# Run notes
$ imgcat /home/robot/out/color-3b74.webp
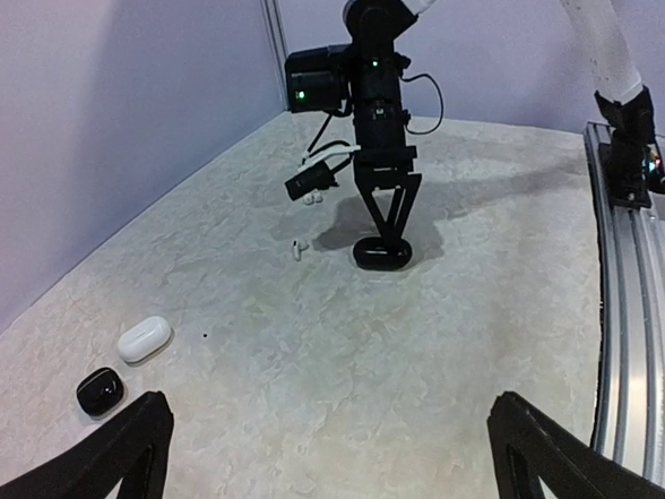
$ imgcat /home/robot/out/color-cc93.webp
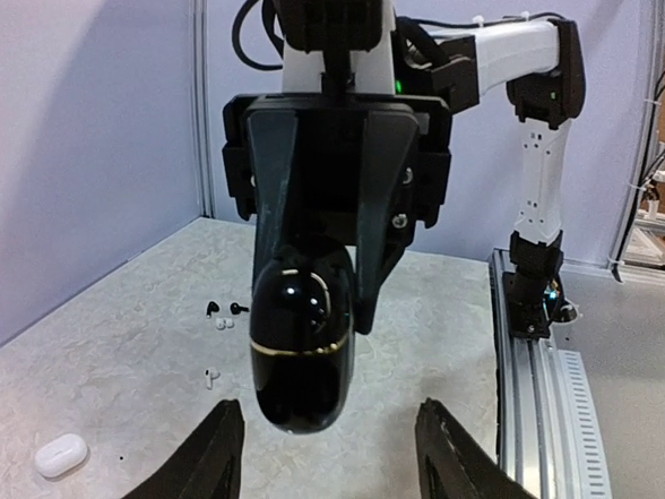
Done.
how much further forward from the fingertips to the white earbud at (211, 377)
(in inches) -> 10.3 inches
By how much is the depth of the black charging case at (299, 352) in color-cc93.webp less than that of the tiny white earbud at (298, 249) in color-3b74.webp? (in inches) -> 15.9 inches
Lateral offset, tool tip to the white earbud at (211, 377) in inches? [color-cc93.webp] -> 6.0 inches to the left
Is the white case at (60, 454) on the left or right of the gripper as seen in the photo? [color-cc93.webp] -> Left
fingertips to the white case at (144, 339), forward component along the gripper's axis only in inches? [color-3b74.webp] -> 8.5 inches
